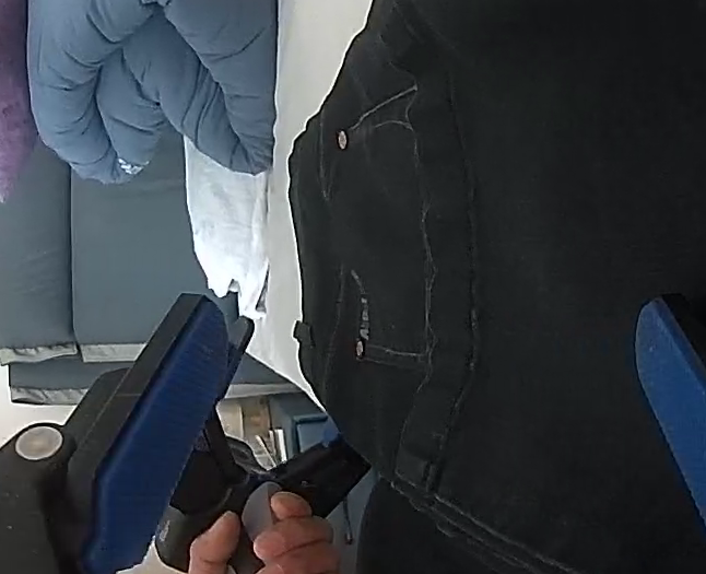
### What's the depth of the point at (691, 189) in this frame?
132 mm

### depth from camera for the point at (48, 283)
1437 mm

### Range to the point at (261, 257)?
1064 mm

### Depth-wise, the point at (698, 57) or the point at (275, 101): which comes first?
the point at (698, 57)

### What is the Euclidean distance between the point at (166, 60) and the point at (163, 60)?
5 mm

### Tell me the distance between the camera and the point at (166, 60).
831 mm

